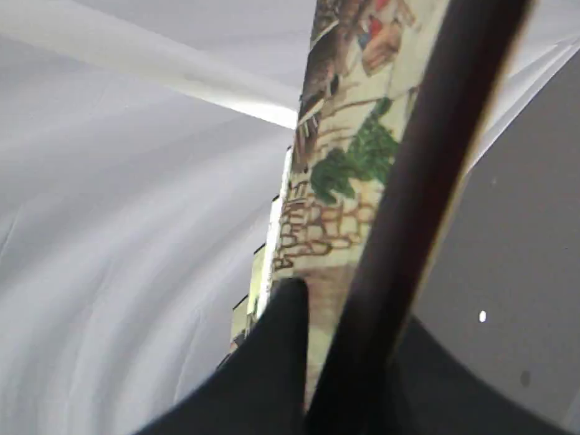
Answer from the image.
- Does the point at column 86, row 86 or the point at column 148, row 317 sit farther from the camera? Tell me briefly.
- The point at column 148, row 317 sits farther back.
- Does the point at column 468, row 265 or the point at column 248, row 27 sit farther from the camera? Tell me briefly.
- The point at column 468, row 265 sits farther back.
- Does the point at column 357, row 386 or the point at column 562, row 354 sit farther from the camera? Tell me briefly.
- The point at column 562, row 354 sits farther back.
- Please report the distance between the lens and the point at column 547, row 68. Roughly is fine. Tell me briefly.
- The point at column 547, row 68 sits about 133cm away.
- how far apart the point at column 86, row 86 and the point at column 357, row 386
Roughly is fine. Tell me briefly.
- Approximately 118cm.
